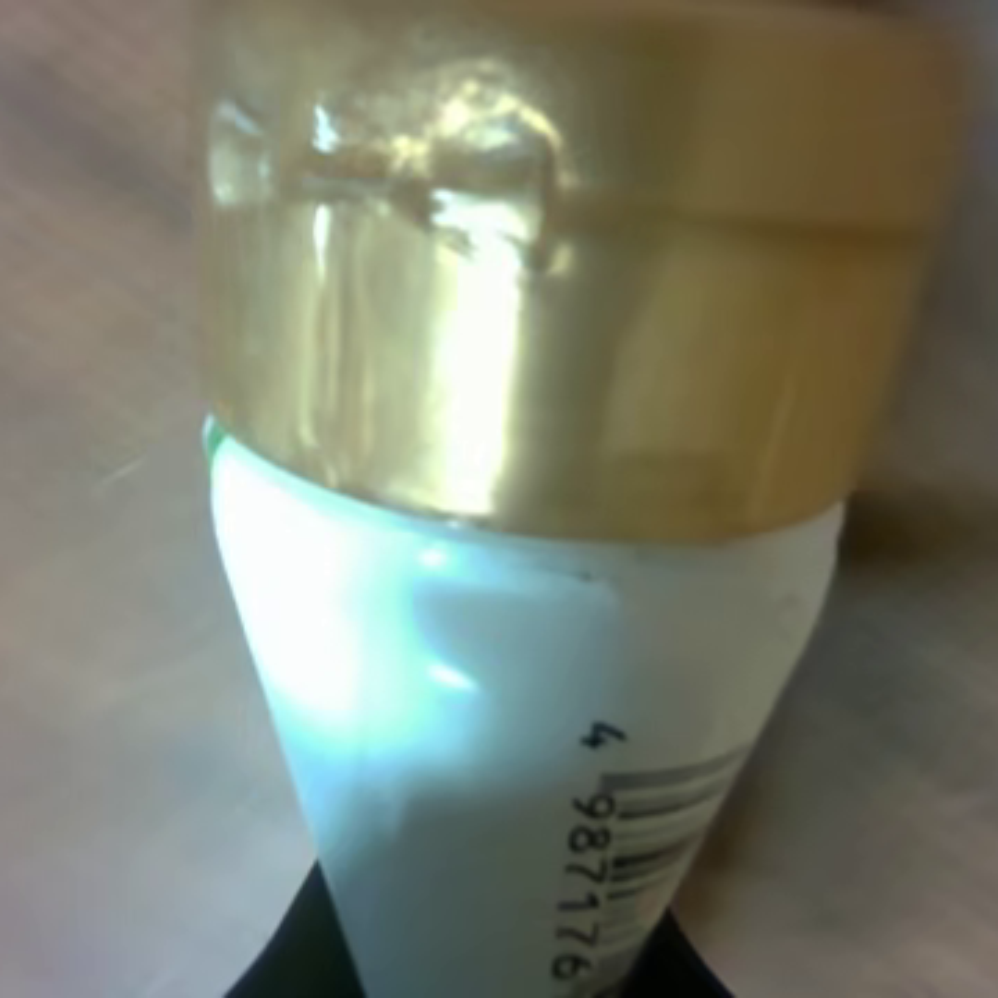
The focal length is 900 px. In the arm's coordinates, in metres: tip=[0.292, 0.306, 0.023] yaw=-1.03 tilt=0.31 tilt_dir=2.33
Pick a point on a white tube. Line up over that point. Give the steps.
White tube: pixel (553, 788)
Where the gripper would land: (562, 652)
Gap right in the picture ≈ 0.009 m
Gap up in the picture ≈ 0.018 m (measured in the arm's xy plane; from this camera angle, the point appears below the landing spot)
Picture right, in the arm's axes = (cos(yaw), sin(yaw)) = (cos(-1.03), sin(-1.03)) = (0.515, -0.857)
Picture up, in the arm's axes = (-sin(yaw), cos(yaw)) = (0.857, 0.515)
Move = gap right * picture right + gap up * picture up = 0.009 * (0.515, -0.857) + 0.018 * (0.857, 0.515) = (0.020, 0.002) m
Target = tip + move = (0.292, 0.306) + (0.020, 0.002) = (0.312, 0.308) m
Distance to move = sqrt(0.020^2 + 0.002^2) = 0.02010 m
Lined up to begin with (within 0.02 m)? 0.02010 >= 0.02, so no
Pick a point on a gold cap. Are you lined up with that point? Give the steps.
Gold cap: pixel (572, 209)
Where the gripper would land: (562, 652)
Gap right in the picture ≈ 0.000 m
Gap up in the picture ≈ 0.058 m
Picture right, in the arm's axes = (cos(yaw), sin(yaw)) = (cos(-1.03), sin(-1.03)) = (0.515, -0.857)
Picture up, in the arm's axes = (-sin(yaw), cos(yaw)) = (0.857, 0.515)
Move = gap right * picture right + gap up * picture up = 0.000 * (0.515, -0.857) + 0.058 * (0.857, 0.515) = (0.050, 0.030) m
Target = tip + move = (0.292, 0.306) + (0.050, 0.030) = (0.342, 0.336) m
Distance to move = sqrt(0.050^2 + 0.030^2) = 0.058 m
Lined up (within 0.02 m)? 0.058 >= 0.02, so no
